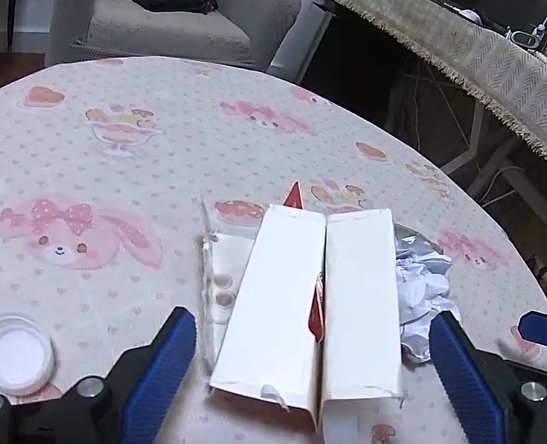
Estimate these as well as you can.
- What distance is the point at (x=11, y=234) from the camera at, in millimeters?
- About 142 millimeters
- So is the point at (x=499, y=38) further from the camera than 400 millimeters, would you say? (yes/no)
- Yes
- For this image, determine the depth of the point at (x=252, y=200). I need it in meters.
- About 0.221 meters
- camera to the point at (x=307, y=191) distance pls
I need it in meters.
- About 0.248 meters
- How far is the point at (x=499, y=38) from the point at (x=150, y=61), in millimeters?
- About 851 millimeters
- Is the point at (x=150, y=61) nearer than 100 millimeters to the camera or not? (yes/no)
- No
